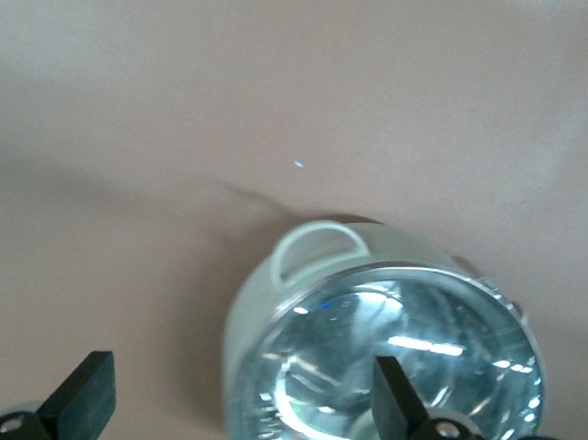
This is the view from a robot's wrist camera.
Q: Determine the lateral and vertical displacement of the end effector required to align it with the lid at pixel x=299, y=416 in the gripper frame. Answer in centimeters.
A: 3.5 centimeters to the right, 14.2 centimeters down
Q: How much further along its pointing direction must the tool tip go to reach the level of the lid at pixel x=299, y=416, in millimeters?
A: 219 millimeters
